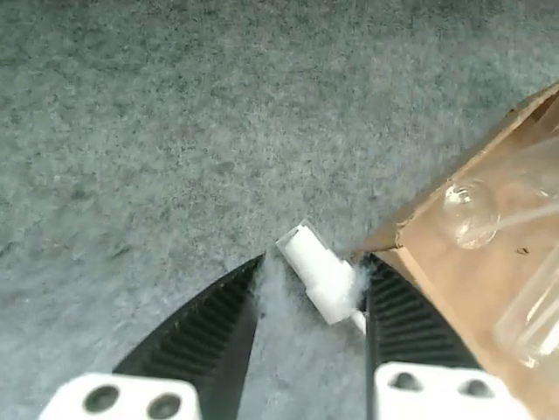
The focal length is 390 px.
Which lies at a shorter distance from the camera: pixel (283, 384) or the box seen at (437, 249)?
Pretty sure it's pixel (283, 384).

Distance from camera to pixel (321, 311): does it exceed 70 mm?
Yes

Say the depth of the grey worktop seen at (157, 131). Roughly is fine.
173 mm from the camera.

